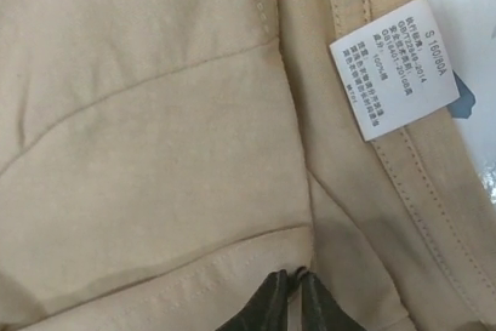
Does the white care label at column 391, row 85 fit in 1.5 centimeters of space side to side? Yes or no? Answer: No
